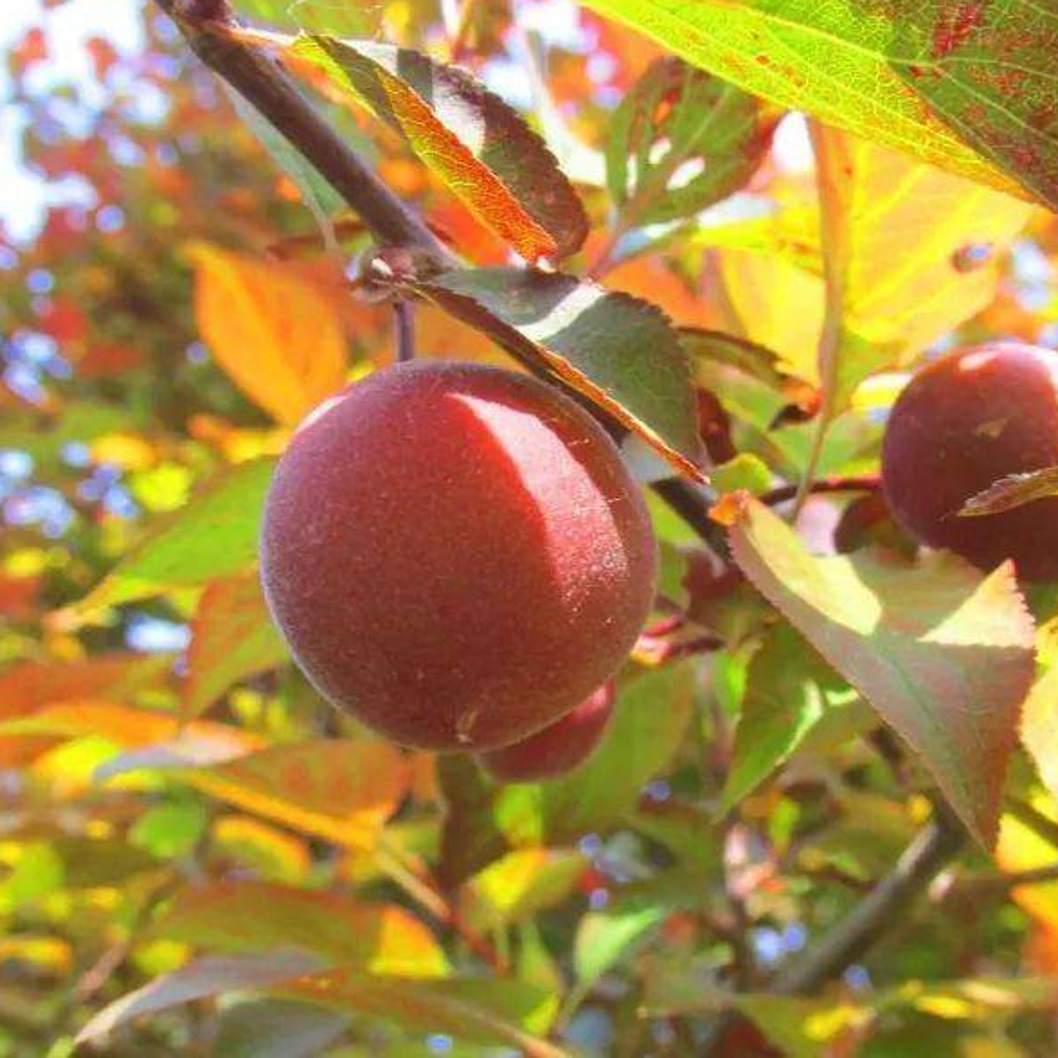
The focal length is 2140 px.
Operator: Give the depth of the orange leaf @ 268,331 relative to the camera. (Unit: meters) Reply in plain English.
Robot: The camera is separated from the orange leaf @ 268,331 by 0.292 m.
